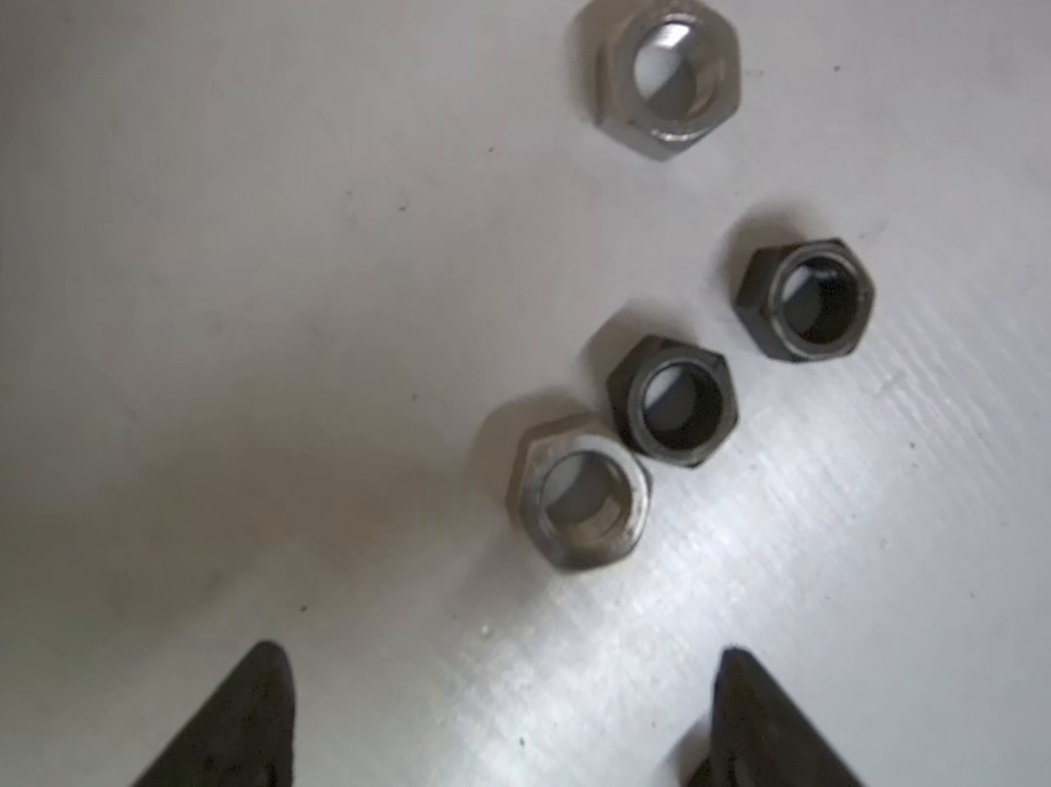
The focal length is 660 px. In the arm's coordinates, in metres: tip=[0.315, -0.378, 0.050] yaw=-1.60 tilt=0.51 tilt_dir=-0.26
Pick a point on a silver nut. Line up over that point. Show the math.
Silver nut: pixel (579, 494)
Spot straight below the gripper: (487, 600)
Error right in the image ≈ 0.016 m
Error up in the image ≈ 0.019 m
Image right, in the arm's axes = (cos(yaw), sin(yaw)) = (cos(-1.60), sin(-1.60)) = (-0.029, -1.000)
Image up, in the arm's axes = (-sin(yaw), cos(yaw)) = (1.000, -0.029)
Move = error right × image right + error up × image up = 0.016 × (-0.029, -1.000) + 0.019 × (1.000, -0.029) = (0.019, -0.017) m
Goal = tip + move = (0.315, -0.378) + (0.019, -0.017) = (0.334, -0.395) m
Distance to move = √(0.019² + (-0.017)²) = 0.025 m
Lined up before moving (within 0.02 m)? 0.025 ≥ 0.02, so no
